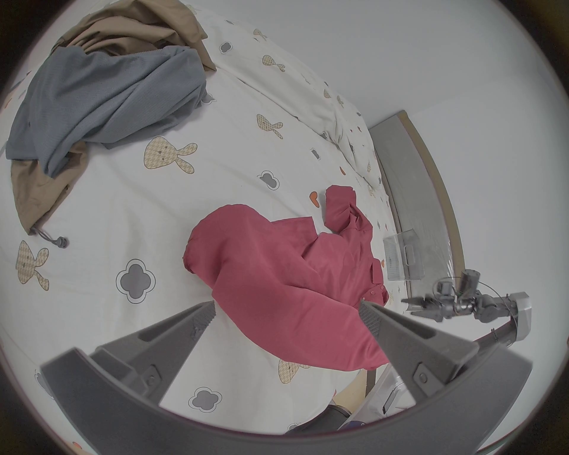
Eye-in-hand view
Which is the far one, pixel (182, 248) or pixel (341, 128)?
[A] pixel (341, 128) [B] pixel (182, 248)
A
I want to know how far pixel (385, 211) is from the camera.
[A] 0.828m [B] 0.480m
A
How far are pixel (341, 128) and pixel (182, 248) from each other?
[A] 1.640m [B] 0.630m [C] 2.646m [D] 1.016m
B
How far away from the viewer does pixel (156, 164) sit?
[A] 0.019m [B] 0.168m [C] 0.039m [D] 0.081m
B
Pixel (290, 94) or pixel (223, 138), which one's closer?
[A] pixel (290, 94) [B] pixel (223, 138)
B
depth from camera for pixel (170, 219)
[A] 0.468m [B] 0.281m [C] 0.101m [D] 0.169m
D
